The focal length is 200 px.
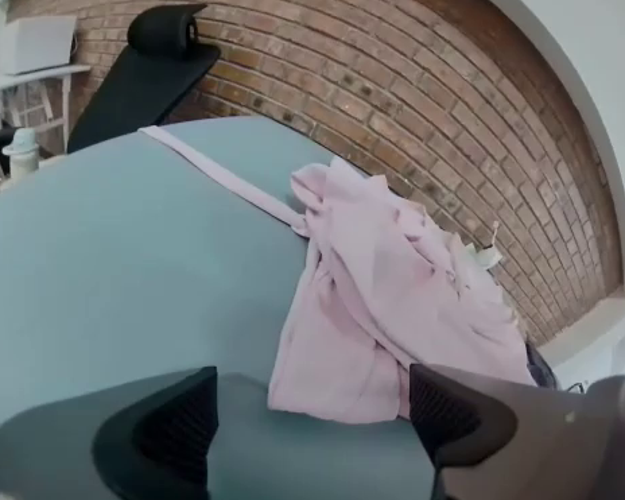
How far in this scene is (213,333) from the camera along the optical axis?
114 millimetres

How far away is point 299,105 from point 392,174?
35.5 cm

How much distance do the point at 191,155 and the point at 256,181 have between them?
9.5cm

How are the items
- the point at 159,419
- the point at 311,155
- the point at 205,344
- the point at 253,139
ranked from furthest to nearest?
the point at 311,155 > the point at 253,139 > the point at 205,344 > the point at 159,419

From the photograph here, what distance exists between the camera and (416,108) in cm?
49.5

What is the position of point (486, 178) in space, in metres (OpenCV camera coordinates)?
(0.571, -0.250, 0.541)

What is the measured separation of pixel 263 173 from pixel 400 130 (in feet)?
1.574

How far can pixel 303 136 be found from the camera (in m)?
0.600

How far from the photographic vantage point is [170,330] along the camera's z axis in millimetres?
101

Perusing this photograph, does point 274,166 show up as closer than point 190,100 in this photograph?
Yes

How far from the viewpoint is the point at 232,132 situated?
359 mm

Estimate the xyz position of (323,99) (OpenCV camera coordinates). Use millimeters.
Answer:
(33, -445, 534)

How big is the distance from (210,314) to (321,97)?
648mm

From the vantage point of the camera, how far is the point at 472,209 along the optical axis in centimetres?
60.7

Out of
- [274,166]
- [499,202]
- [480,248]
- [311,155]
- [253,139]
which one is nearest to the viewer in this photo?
[274,166]

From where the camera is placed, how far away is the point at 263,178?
27.9cm

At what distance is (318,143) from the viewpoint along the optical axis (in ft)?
2.000

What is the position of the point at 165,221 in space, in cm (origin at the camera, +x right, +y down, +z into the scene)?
(-12.6, -2.7, 15.3)

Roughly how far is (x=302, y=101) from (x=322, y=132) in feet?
0.366

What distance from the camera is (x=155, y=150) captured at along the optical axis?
0.213 m

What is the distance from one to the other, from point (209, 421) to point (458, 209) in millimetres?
814

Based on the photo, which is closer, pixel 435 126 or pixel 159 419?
pixel 159 419

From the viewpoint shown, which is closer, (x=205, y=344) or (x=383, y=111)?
(x=205, y=344)
